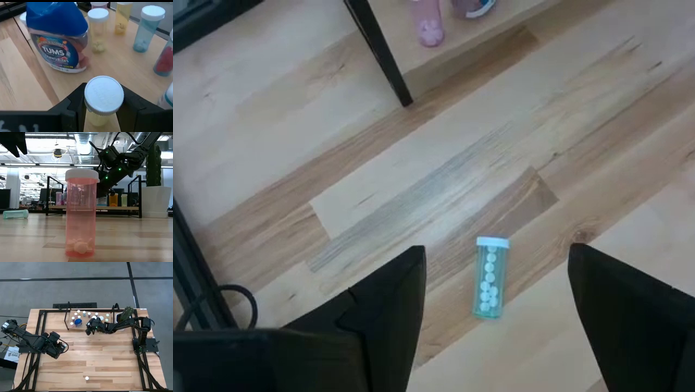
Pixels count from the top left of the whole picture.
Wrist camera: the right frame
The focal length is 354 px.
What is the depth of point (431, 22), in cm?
27.9
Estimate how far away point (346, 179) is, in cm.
32.7
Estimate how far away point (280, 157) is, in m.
0.336
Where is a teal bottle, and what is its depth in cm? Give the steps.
Pixel: (488, 277)
Opposite edges: (490, 319), (493, 237)
Size in pixels = sqrt((493 - 490)^2 + (319 - 237)^2) = 82 px
Physical size: about 6.6 cm
Distance = focal length * physical size / size in pixels = 354 * 6.6 / 82 = 28.5 cm
